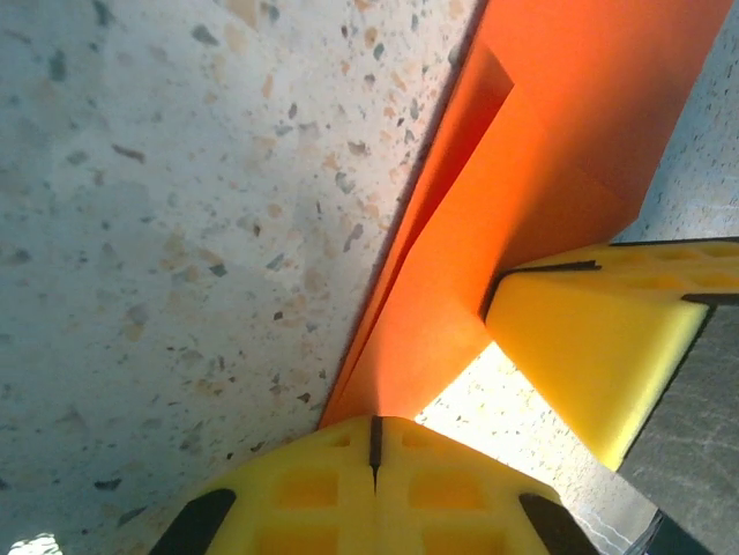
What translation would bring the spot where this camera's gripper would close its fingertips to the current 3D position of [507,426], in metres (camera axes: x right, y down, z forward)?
(0.043, 0.013, 0.050)

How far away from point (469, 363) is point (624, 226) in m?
0.075

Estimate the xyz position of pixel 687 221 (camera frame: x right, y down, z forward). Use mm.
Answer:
(138, -24, 193)

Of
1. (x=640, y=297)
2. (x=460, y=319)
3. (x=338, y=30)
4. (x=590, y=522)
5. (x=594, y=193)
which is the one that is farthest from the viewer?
(x=590, y=522)

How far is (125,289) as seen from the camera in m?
0.053

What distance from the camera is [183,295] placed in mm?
58

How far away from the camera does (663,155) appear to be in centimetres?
14.7

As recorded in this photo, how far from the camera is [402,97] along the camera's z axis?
6.9 cm

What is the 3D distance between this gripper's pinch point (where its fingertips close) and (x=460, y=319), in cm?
3.2

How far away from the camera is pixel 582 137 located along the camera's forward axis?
0.107 m

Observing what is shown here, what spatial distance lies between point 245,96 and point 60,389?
0.134ft

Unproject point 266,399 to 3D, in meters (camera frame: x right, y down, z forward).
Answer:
(-0.017, 0.020, 0.073)

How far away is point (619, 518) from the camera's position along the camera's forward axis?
1.225ft

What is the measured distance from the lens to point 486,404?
12.7 centimetres

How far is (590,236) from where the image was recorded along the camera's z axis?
128 millimetres

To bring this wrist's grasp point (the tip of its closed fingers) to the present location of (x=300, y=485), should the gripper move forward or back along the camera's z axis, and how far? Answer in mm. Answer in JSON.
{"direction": "back", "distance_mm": 21}

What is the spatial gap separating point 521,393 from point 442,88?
0.333 feet

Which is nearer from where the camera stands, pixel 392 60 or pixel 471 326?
pixel 392 60

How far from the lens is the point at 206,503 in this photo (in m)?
0.061

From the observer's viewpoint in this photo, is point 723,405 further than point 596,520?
No

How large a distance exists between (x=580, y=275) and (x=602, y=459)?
36mm

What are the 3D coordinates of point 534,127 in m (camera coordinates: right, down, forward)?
(0.034, -0.031, 0.093)

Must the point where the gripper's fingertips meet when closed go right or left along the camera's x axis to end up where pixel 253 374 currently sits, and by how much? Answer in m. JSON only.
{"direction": "left", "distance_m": 0.019}

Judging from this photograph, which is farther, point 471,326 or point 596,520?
point 596,520

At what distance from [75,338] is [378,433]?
5.1 cm

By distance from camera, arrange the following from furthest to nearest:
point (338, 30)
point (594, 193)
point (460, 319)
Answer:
point (594, 193) > point (460, 319) > point (338, 30)

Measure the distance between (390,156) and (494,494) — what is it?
0.053 metres
